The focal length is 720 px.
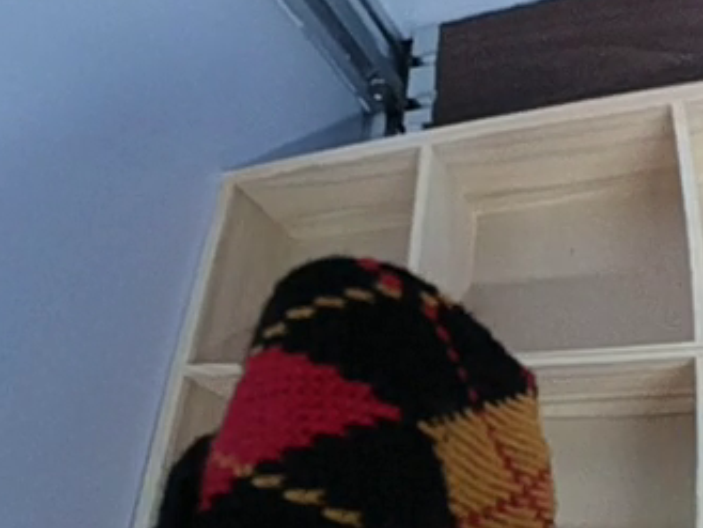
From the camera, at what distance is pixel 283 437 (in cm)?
7.9

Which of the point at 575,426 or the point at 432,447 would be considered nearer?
the point at 432,447

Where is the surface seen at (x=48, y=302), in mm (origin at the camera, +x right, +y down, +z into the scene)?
(-94, 12, 208)

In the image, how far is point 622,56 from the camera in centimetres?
28.5

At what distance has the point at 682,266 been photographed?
0.229 metres

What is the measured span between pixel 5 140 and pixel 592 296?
0.199 metres

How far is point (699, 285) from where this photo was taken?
177mm

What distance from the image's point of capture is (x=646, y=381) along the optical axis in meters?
0.189

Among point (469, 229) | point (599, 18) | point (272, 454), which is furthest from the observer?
point (599, 18)

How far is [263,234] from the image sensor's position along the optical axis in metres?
0.295

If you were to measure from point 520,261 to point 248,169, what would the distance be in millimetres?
113

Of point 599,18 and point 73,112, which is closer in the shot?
point 73,112

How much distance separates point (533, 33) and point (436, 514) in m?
0.281

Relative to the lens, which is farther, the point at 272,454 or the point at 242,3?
the point at 242,3

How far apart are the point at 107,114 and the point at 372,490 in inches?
7.70

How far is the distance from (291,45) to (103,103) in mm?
127

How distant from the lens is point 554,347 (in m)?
0.239

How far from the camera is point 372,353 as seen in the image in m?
0.088

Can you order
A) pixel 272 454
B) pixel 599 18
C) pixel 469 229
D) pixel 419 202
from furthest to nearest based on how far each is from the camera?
pixel 599 18 → pixel 469 229 → pixel 419 202 → pixel 272 454

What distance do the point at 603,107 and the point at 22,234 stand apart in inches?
7.36

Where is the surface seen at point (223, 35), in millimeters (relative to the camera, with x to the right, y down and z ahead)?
(-54, -98, 293)

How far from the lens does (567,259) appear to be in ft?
0.828

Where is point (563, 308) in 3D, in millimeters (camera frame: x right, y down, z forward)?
(74, 16, 244)
